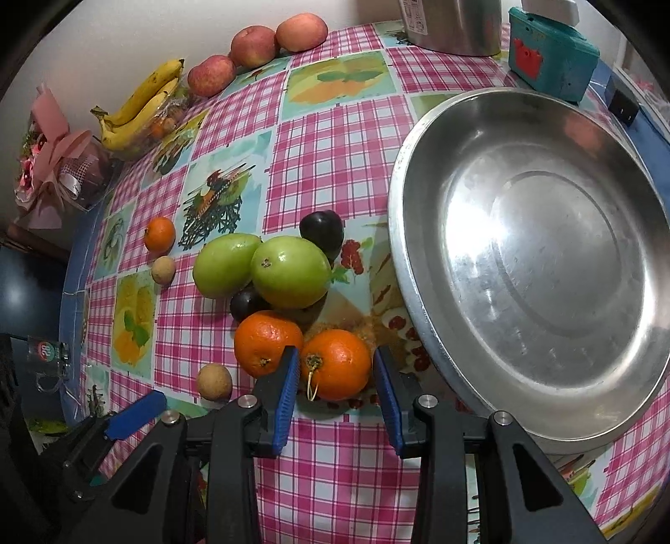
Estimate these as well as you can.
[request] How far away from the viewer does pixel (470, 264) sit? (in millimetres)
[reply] Approximately 131 mm.
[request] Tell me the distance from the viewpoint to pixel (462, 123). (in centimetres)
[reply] About 13 cm.
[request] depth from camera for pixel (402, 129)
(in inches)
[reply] Estimated at 7 in.
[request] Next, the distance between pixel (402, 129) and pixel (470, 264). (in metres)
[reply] I'd say 0.12 m.
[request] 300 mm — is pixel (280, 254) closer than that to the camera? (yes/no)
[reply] Yes.
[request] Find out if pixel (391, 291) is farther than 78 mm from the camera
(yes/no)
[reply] Yes.
